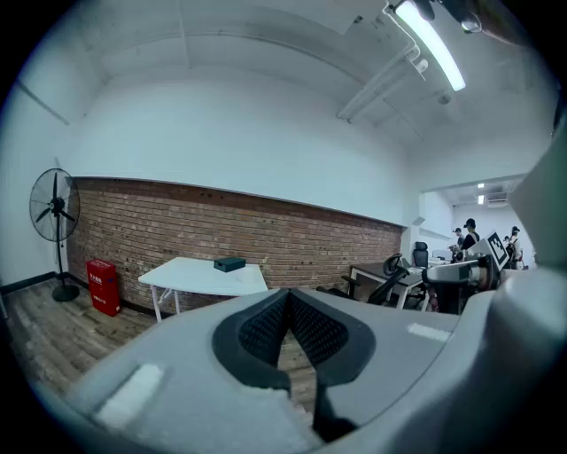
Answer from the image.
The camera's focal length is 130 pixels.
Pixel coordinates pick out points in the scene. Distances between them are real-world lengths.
Please determine how far apart the spot at (261, 148) and the spot at (381, 216) are.
approx. 1.81 m
What's the camera's distance to the spot at (259, 254)?
approx. 1.31 m
Work out how far the spot at (282, 272) is from the camera's viewpoint.
approx. 1.38 m
what is distance of the spot at (306, 272) to the camera
approx. 1.47 m
